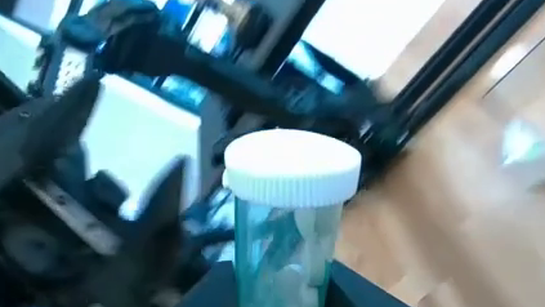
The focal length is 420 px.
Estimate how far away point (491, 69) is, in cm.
52.4
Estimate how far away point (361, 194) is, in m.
0.65
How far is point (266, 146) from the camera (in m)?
0.08
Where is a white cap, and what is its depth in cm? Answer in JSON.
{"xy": [293, 168], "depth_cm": 7.5}
